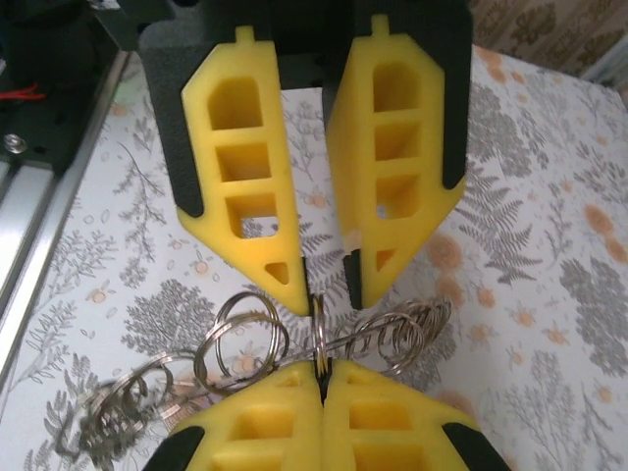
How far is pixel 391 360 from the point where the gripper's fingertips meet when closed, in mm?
219

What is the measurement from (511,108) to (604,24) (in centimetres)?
28.1

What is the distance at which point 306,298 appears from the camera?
9.1 centimetres

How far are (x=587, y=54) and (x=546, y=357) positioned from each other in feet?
1.941

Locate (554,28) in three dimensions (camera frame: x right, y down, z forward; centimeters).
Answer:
(39.1, -33.8, 62.2)

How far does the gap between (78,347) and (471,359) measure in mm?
300

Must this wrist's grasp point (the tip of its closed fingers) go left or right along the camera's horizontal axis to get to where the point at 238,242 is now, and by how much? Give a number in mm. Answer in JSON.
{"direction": "left", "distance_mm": 19}

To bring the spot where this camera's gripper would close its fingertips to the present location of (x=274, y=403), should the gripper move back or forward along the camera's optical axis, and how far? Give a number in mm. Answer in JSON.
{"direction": "back", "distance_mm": 23}

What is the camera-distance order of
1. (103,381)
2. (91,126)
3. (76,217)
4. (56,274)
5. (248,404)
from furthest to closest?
(91,126) → (76,217) → (56,274) → (103,381) → (248,404)

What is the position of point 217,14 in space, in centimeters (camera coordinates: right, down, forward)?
(-2.0, -4.4, 7.5)

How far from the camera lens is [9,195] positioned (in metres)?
0.278

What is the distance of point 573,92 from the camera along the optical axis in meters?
0.583

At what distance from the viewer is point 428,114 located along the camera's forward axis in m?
0.083

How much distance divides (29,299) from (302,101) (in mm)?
298

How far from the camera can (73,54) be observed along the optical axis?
29.6 cm

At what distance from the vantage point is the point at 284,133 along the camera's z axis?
0.081 metres

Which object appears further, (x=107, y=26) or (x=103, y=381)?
(x=103, y=381)

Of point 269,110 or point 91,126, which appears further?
point 91,126

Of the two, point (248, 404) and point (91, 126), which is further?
point (91, 126)

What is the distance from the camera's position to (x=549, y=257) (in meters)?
0.407

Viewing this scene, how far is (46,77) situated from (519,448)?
479 mm

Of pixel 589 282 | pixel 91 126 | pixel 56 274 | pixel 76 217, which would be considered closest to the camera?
pixel 56 274

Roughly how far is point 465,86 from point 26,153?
32.5 cm

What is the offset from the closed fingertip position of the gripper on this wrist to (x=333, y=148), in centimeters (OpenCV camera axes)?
(0.4, -6.2, 2.4)

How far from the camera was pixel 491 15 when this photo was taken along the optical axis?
604 mm

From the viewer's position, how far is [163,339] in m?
0.264

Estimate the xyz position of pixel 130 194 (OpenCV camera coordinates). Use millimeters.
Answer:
(-149, -32, 305)
